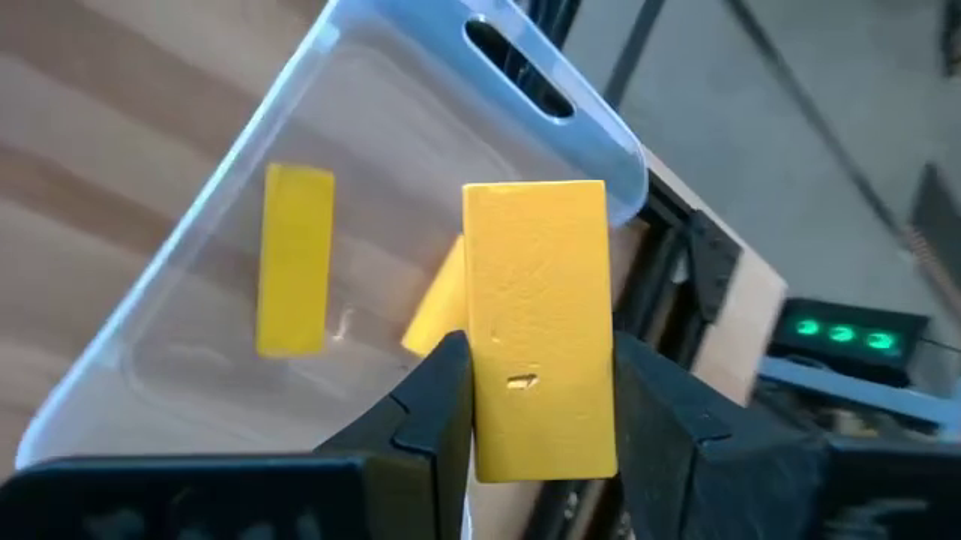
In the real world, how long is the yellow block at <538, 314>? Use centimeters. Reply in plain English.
Physically, the yellow block at <538, 314> is about 5.5 cm in length.
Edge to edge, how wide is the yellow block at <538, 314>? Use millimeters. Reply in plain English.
The width of the yellow block at <538, 314> is 26 mm.
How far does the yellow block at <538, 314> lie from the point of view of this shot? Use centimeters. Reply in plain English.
The z-distance from the camera to the yellow block at <538, 314> is 8.9 cm.
